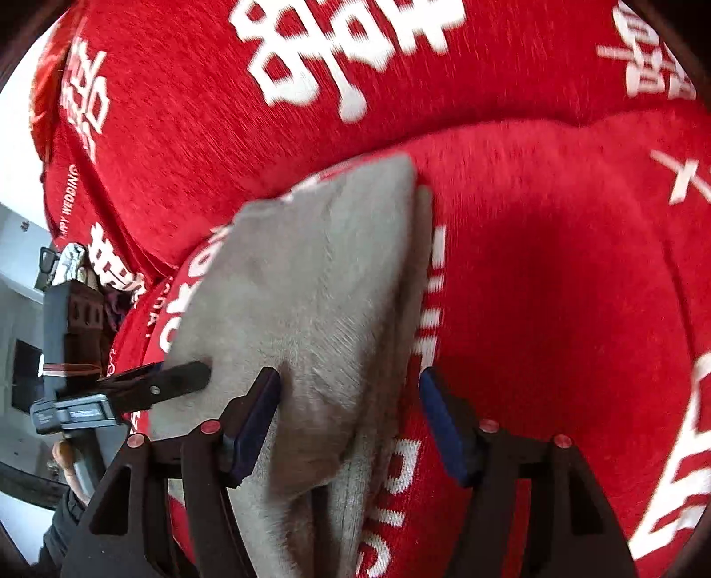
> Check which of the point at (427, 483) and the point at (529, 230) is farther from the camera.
The farther one is the point at (529, 230).
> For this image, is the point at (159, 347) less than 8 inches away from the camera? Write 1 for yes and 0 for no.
0
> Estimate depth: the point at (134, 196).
Maybe 12.5 inches.
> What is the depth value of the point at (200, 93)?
The camera is 7.1 inches from the point at (200, 93).
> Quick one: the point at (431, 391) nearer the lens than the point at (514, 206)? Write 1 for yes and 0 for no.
1
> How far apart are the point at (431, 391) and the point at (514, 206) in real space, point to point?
4.9 inches
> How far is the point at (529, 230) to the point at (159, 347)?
I get 18.9 inches.
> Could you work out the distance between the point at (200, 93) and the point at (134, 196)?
About 9.6 inches, straight-line.
